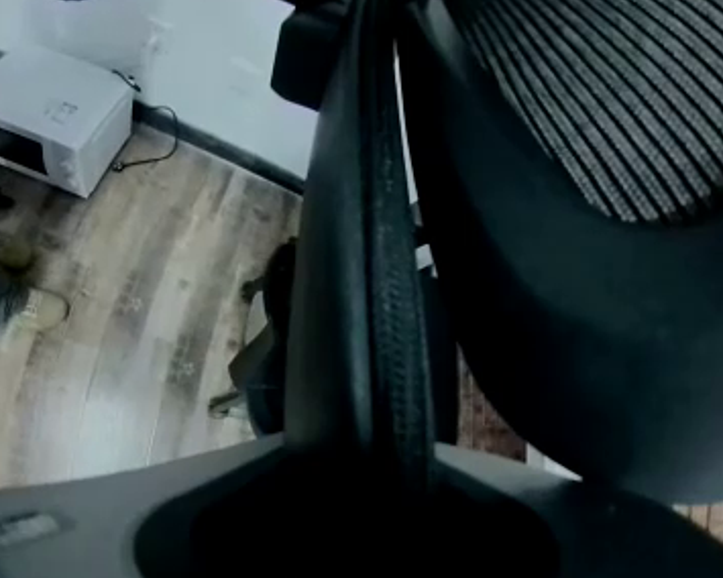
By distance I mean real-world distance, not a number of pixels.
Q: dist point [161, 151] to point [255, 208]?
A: My estimate is 17.3 inches.
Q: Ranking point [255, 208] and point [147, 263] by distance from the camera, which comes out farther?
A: Point [255, 208].
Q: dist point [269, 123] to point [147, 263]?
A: My estimate is 26.0 inches.
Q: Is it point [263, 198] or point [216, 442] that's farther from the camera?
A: Probably point [263, 198].
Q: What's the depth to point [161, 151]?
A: About 39.3 inches.
